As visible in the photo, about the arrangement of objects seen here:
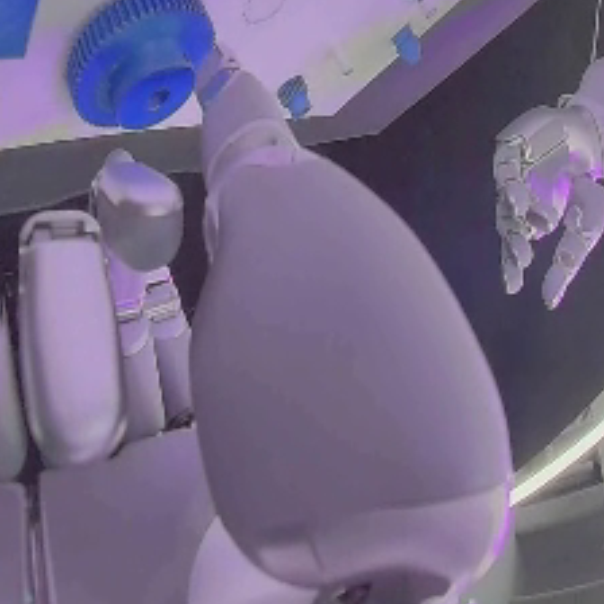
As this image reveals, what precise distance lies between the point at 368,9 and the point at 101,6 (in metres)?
0.189

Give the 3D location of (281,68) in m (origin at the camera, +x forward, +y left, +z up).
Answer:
(0.219, 0.010, 0.123)

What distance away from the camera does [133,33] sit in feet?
0.315

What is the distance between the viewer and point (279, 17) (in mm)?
162

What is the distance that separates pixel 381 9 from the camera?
226 millimetres

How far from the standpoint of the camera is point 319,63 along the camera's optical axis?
0.249 metres

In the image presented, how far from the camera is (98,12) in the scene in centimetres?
8.9

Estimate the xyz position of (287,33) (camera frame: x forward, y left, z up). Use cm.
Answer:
(18.4, 0.5, 12.2)

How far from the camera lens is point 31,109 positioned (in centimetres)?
10.6

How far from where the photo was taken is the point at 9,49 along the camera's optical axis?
0.173ft

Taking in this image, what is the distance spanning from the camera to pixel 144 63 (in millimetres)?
103

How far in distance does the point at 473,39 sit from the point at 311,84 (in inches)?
15.40

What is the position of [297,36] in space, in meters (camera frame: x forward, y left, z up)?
(0.194, -0.002, 0.126)

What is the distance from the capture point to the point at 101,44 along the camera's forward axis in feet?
0.296

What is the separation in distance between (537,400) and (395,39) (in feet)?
4.168
